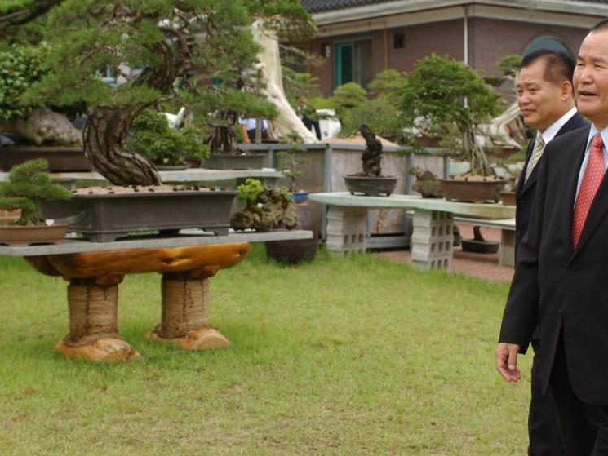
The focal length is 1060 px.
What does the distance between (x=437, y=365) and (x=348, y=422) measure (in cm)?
144

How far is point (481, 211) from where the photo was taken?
10.0 m

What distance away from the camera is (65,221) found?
261 inches

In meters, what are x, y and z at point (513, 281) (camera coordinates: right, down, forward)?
(0.67, 0.17, 3.36)

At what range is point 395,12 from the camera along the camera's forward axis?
67.8 feet

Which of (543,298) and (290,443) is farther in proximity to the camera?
(290,443)

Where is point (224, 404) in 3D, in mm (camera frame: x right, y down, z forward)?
(-423, 943, 5659)

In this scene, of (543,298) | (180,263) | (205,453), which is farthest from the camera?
(180,263)

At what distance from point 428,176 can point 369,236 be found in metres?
1.19

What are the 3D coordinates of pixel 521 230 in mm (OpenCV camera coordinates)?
(850, 10, 4125)

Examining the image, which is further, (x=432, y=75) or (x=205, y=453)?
(x=432, y=75)

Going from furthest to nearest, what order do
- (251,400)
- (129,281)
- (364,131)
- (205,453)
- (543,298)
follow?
(364,131), (129,281), (251,400), (205,453), (543,298)

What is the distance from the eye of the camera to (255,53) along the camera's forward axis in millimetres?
6848

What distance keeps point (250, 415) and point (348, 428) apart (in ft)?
1.76

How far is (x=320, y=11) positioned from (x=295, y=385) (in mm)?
16785

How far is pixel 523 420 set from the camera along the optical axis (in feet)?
18.1

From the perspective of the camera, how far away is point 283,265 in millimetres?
10660

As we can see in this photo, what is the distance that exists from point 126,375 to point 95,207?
3.53ft

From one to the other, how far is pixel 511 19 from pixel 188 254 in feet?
49.1

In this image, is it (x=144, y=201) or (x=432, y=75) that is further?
(x=432, y=75)

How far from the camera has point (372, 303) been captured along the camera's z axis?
8.89 meters

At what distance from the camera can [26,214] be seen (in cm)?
635

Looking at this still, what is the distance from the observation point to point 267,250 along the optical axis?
35.5 feet
